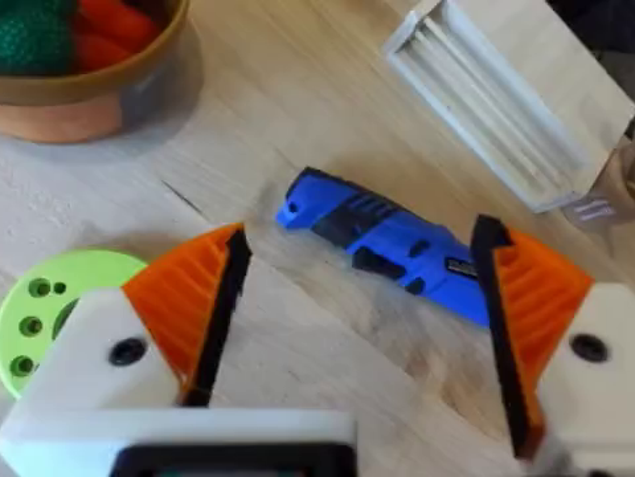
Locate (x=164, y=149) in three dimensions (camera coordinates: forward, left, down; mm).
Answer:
(308, 95, -56)

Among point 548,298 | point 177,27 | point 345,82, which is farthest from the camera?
point 345,82

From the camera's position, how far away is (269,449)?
0.097 meters

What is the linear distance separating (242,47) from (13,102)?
168 millimetres

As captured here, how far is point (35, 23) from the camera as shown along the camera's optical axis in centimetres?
20.4

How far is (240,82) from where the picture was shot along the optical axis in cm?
33.4

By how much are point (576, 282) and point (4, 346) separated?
254mm

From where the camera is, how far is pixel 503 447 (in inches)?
13.35

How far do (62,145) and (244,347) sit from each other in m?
0.156

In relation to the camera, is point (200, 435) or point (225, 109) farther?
point (225, 109)

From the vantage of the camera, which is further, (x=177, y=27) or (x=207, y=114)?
(x=207, y=114)

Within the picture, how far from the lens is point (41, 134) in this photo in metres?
0.251

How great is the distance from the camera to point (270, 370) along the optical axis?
30.0 centimetres

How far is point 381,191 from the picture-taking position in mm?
351

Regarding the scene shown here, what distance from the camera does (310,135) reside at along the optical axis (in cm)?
34.3

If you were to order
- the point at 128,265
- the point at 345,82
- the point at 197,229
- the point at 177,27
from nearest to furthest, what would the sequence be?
the point at 177,27, the point at 128,265, the point at 197,229, the point at 345,82

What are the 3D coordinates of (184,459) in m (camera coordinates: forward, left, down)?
(0.096, 0.026, 0.043)

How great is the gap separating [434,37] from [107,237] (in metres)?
0.263

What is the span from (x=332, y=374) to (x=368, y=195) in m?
0.117

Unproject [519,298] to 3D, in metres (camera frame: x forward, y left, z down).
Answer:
(0.137, -0.058, 0.017)

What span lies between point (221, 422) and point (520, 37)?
0.365 meters

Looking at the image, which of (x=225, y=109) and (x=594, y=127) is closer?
(x=225, y=109)

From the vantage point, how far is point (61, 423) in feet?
0.342
